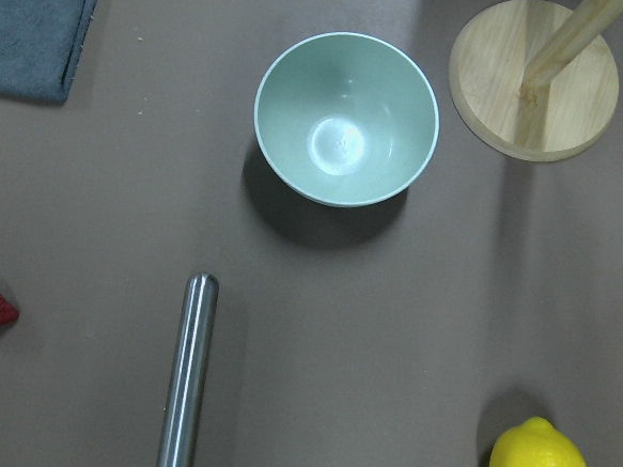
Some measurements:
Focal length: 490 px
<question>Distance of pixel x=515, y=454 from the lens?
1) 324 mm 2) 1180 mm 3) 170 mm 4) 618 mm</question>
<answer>1</answer>
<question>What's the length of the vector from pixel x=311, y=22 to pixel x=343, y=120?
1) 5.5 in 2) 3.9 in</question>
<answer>2</answer>
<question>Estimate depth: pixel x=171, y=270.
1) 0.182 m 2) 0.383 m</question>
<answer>2</answer>
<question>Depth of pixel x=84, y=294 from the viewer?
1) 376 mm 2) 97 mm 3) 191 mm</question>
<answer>1</answer>
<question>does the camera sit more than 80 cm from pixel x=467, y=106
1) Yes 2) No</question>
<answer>2</answer>
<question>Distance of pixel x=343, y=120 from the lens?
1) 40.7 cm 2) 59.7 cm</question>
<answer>1</answer>
